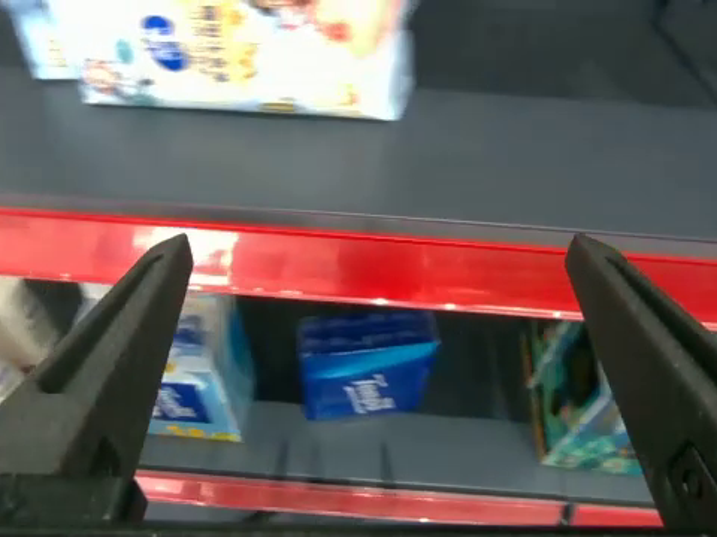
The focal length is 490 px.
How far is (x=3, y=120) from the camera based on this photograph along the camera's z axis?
28.2cm

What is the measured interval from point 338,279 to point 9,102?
0.24m

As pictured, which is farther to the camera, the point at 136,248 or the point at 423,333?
the point at 423,333

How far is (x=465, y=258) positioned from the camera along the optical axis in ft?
0.79

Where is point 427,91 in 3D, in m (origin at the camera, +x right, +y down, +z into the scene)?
(0.044, -0.113, 0.315)

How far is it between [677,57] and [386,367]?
0.35m

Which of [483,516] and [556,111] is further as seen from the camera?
[483,516]

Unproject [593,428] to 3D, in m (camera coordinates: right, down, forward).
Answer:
(0.219, 0.150, 0.464)

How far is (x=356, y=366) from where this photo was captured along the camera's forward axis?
0.49 metres

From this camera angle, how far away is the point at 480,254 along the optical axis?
23.9 cm

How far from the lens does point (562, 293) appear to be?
0.24 m

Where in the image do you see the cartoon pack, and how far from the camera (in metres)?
[221,54], 0.259 metres

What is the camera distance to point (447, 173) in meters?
0.26

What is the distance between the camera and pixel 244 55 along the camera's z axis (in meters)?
0.26

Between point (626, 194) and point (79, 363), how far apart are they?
0.26 m

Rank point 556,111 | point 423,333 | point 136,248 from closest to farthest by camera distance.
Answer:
point 136,248, point 556,111, point 423,333

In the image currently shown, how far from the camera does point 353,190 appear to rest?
0.25 meters

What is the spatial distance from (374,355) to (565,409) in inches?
7.84
